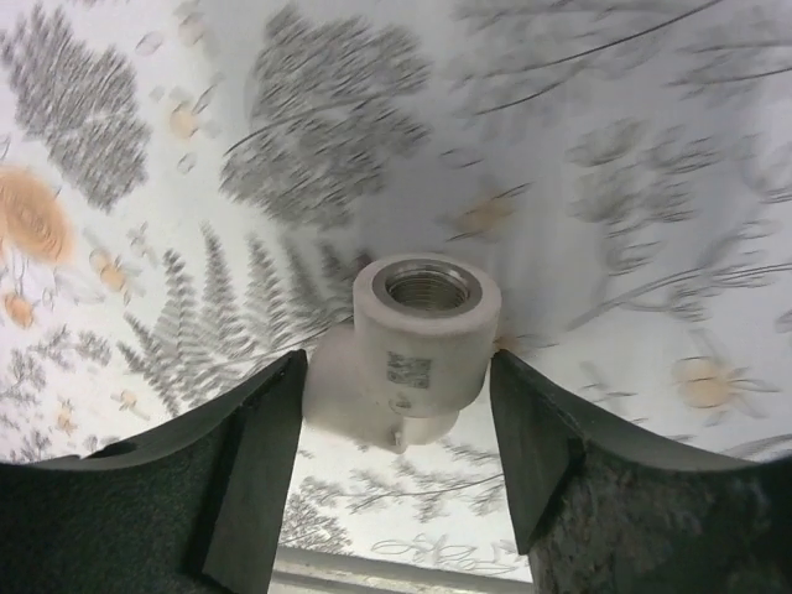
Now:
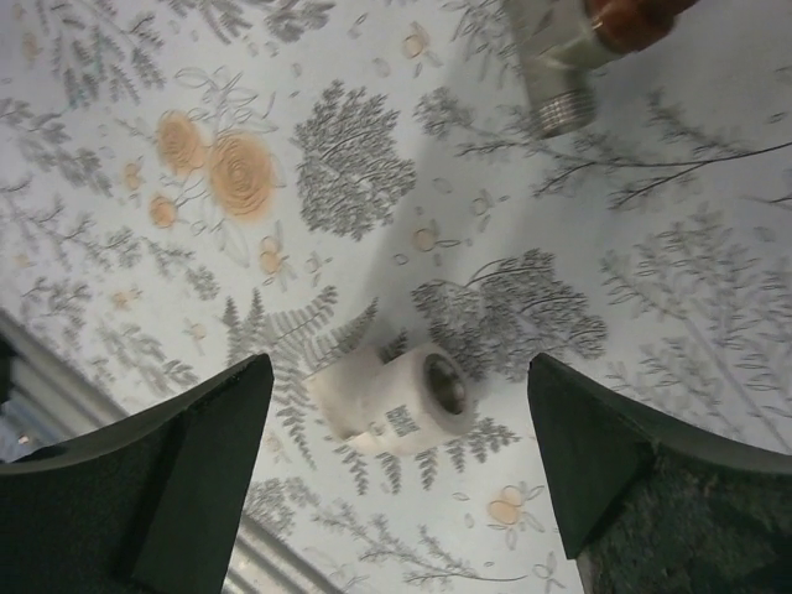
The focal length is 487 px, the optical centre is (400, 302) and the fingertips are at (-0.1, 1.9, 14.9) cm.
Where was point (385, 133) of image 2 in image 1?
[69, 43]
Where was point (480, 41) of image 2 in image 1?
out of view
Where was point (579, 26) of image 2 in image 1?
out of view
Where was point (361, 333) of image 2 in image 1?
[225, 274]
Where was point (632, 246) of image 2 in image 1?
out of view
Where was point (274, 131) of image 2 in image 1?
[9, 144]
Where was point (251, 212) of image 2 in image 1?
[63, 241]
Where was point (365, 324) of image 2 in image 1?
[220, 262]
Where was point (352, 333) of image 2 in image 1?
[218, 283]
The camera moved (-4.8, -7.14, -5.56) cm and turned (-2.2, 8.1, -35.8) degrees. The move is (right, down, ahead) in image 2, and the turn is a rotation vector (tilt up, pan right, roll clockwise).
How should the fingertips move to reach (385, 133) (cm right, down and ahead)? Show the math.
Match in image 1: (69, 43)
Lens distortion: small
Corrected for the turn = (69, 43) rotated by (2.2, -8.1, 35.8) degrees = (208, -189)
Shift in y = -189 − 133 = -322 px
Pixels from centre = -189 − 302 = -491 px
Depth = (focal length × move down − pixels from centre × move ahead) ÷ shift = (487 × (-7.14) − (-491) × (-5.56)) ÷ (-322) = (-3477.18 − 2729.96) ÷ (-322) = -6207.14 ÷ (-322) = 19.3 cm
Right of the camera = (x − centre x) × depth ÷ focal length = (385 − 400) × 19.3 ÷ 487 = -0.6 cm
Down from the camera = (y − centre y) × depth ÷ focal length = (133 − 302) × 19.3 ÷ 487 = -6.7 cm
Offset = (right, down, depth) − fingertips = (-0.6, -6.7, 19.3) − (-0.1, 1.9, 14.9) = (-0.5, -8.6, 4.4) cm
Would the fingertips close on that exact spot? no
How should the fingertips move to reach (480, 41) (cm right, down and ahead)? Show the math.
Match in image 1: out of view, so can't triangulate
Depth by eye ≈ 16.8 cm
Right of the camera = (x − centre x) × depth ÷ focal length = (480 − 400) × 16.8 ÷ 487 = 2.8 cm
Down from the camera = (y − centre y) × depth ÷ focal length = (41 − 302) × 16.8 ÷ 487 = -9.0 cm
Offset = (right, down, depth) − fingertips = (2.8, -9.0, 16.8) − (-0.1, 1.9, 14.9) = (2.9, -10.9, 1.9) cm
Would the fingertips close on that exact spot? no
